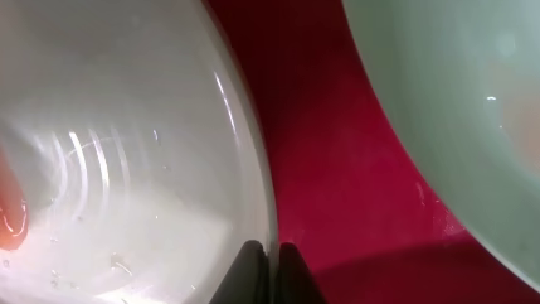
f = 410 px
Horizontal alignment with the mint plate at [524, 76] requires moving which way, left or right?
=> right
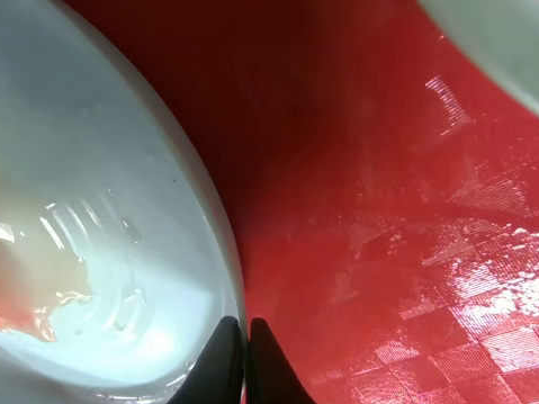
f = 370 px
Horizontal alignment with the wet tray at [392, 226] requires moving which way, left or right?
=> right
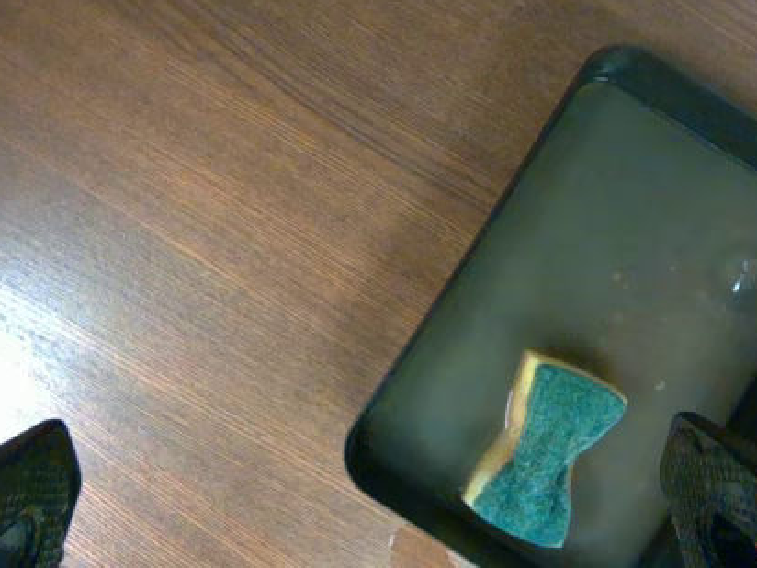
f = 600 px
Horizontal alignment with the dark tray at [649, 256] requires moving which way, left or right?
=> right
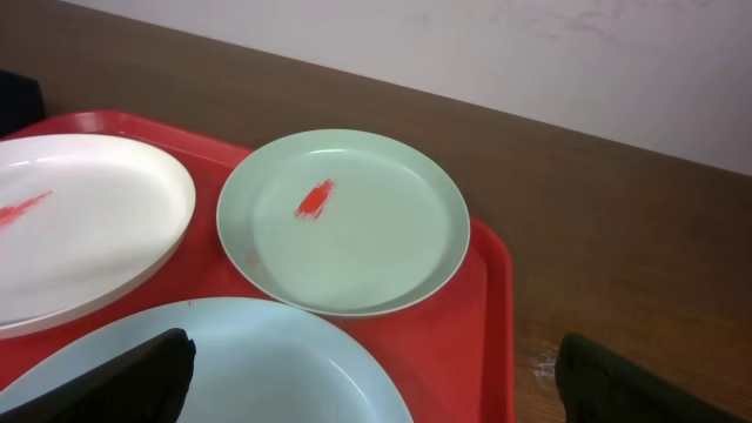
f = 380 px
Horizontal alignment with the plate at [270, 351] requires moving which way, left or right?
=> left
